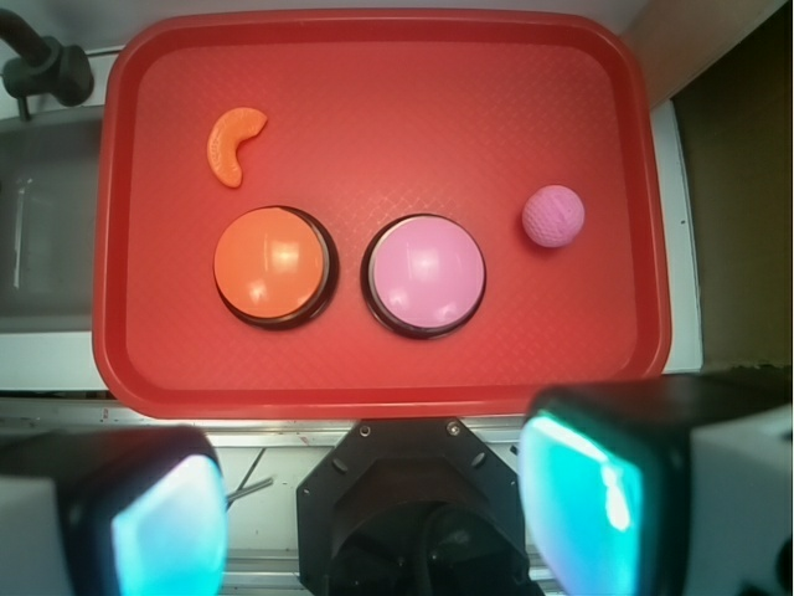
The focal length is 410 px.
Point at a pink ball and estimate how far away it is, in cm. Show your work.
Pixel: (555, 216)
Opposite edges: (531, 239), (576, 195)
Size in pixels = sqrt((576 - 531)**2 + (239 - 195)**2) = 63 px
Real size ~ 4.0 cm
Depth = focal length * real size / size in pixels = 410 * 4.0 / 63 = 26.0 cm
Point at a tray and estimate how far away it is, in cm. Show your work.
Pixel: (371, 73)
Opposite edges: (97, 215), (660, 215)
Size in pixels = 660 - 97 = 563 px
Real size ~ 41.4 cm
Depth = focal length * real size / size in pixels = 410 * 41.4 / 563 = 30.1 cm
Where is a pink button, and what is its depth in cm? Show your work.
Pixel: (427, 273)
Opposite edges: (362, 276), (485, 276)
Size in pixels = 485 - 362 = 123 px
Real size ~ 8.1 cm
Depth = focal length * real size / size in pixels = 410 * 8.1 / 123 = 27.0 cm
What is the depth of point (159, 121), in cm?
30.7
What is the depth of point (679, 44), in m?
0.259
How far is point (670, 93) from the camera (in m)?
0.280
